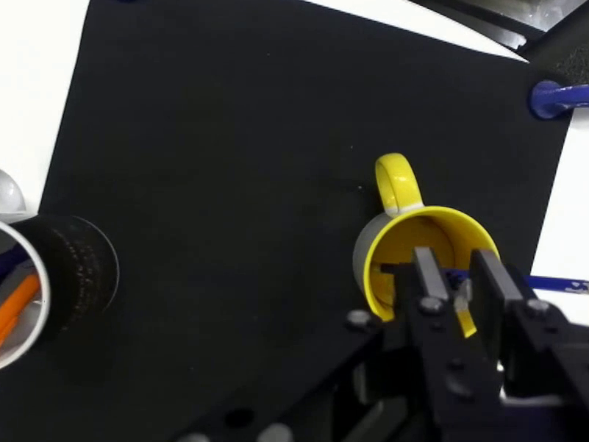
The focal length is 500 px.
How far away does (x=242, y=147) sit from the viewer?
385 mm

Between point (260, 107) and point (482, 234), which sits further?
point (260, 107)

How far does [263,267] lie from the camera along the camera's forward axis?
0.386m

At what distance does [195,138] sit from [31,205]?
5.00 inches

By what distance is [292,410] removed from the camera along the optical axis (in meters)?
0.094

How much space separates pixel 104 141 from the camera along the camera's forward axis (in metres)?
0.389

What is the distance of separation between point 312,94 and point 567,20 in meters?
0.379

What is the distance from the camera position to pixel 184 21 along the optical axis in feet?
1.261

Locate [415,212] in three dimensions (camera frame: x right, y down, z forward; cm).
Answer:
(7.1, -0.5, 28.7)

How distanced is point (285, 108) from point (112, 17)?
14.0 centimetres

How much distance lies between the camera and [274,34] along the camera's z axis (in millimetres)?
382

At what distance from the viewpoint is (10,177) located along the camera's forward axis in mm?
373

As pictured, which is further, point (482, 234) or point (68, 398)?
point (68, 398)

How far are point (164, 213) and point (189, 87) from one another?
9.5cm

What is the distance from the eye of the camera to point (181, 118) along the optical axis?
1.268 feet

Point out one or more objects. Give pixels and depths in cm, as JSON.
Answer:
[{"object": "blue pencil", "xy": [564, 284], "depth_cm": 24.4}, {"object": "dark mug", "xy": [72, 273], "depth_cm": 32.0}]

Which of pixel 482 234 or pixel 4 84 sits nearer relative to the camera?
pixel 482 234

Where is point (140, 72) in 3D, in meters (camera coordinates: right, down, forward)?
(-0.112, -0.109, 0.387)
